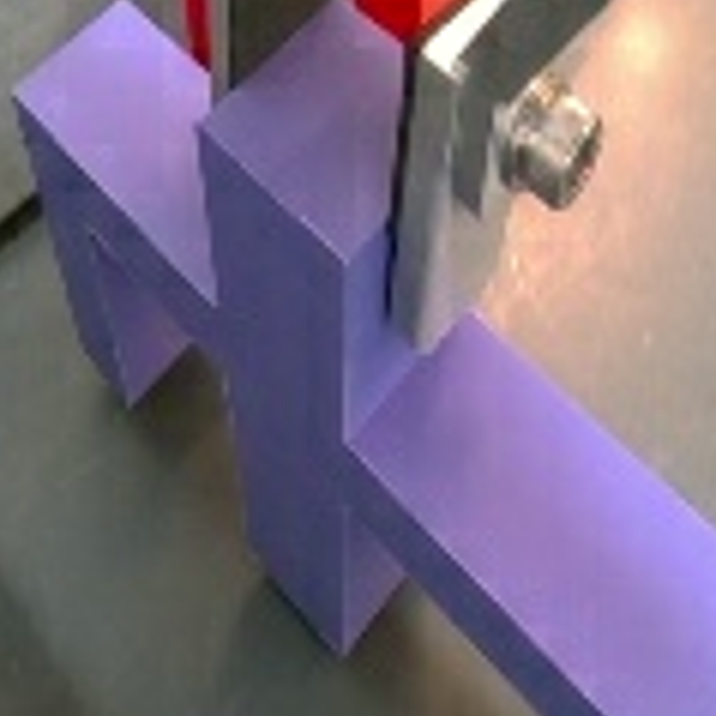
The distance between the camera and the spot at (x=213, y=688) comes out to 0.210 m.
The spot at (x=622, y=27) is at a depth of 0.312 m.
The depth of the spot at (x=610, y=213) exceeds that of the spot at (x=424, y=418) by 0.108 m.
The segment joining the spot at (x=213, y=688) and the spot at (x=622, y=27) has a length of 0.207 m.
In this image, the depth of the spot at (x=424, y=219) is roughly 0.132 m.
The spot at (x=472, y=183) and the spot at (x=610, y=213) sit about 0.163 m from each other.
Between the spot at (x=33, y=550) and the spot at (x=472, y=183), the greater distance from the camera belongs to the spot at (x=33, y=550).
